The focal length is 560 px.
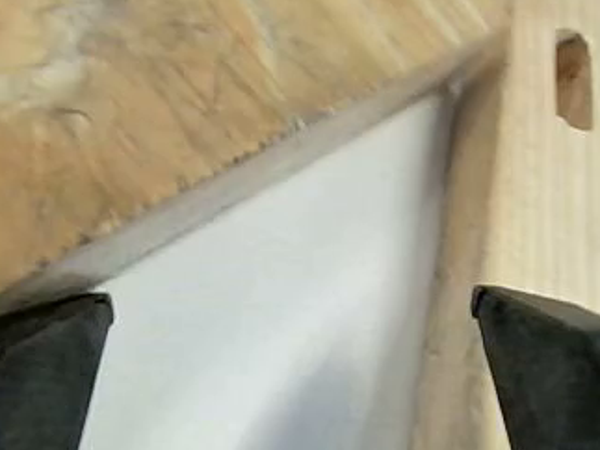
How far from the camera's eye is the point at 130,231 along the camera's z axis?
0.091 m

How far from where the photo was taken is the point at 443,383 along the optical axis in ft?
0.383

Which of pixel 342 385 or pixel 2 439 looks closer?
pixel 2 439

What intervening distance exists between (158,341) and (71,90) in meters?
0.049

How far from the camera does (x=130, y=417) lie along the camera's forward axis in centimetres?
10.3

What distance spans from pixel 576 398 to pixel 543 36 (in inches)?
5.12

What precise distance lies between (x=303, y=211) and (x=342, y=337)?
0.104ft

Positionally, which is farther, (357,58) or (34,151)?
(357,58)

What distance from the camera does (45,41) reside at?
0.303ft

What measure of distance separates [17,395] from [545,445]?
69 mm

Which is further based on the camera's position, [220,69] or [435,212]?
[435,212]

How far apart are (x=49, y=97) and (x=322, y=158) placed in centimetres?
7.2

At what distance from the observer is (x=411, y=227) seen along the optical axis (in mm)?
146

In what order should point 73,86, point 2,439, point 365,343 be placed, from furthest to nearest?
point 365,343 → point 73,86 → point 2,439

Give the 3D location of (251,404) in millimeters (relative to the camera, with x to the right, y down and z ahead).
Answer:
(-10, 36, 112)

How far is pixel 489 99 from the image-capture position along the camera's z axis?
0.154 m

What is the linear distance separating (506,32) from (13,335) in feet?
0.481

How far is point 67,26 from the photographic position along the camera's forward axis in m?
0.095

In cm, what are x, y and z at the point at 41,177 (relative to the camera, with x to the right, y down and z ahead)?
(-3.8, -0.7, 8.3)

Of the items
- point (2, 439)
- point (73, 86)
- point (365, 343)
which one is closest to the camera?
point (2, 439)

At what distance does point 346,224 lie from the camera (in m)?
0.139

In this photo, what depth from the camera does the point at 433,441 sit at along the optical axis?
110mm

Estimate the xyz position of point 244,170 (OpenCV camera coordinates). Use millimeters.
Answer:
(-10, -10, 104)
